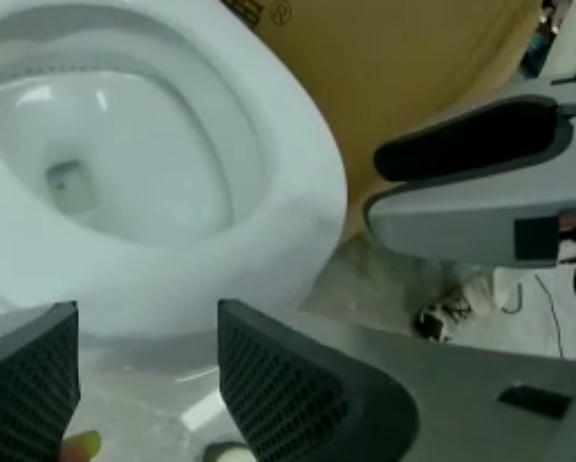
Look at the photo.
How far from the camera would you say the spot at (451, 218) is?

Around 131 millimetres.

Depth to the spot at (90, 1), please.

Around 262 millimetres.

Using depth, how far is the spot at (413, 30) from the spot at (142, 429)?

Around 628 millimetres.

